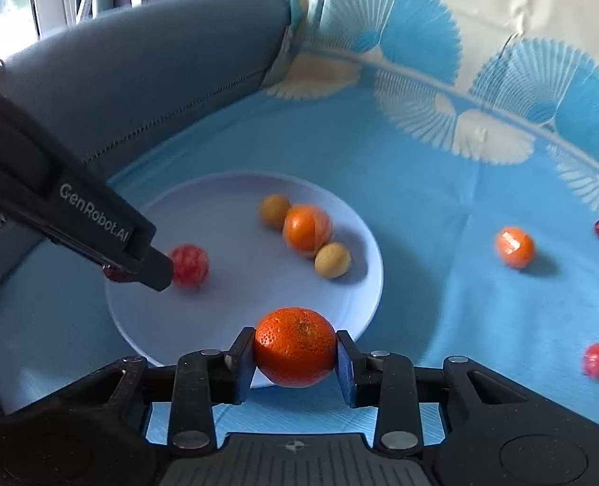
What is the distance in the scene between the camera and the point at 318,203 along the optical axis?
29.7cm

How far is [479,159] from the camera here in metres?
0.405

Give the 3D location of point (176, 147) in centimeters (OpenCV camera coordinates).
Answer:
(-14.3, -11.2, 38.8)

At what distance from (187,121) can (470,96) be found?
1.374 ft

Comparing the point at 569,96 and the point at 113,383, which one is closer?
the point at 113,383

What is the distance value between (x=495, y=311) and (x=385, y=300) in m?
0.095

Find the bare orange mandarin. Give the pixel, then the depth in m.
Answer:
(295,347), 0.118 m

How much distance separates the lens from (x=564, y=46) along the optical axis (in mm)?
358

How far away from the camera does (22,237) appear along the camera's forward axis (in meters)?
0.244

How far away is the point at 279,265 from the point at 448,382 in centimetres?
19.2

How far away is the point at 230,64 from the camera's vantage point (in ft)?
1.461

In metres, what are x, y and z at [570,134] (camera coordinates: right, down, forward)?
(0.427, -0.176, 0.418)

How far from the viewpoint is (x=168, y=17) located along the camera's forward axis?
35.7 centimetres

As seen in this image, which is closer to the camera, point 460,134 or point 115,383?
point 115,383

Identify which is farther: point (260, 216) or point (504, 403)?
point (260, 216)

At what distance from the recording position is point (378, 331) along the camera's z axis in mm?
235

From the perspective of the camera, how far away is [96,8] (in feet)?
1.893

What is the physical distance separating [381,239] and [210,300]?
0.504ft
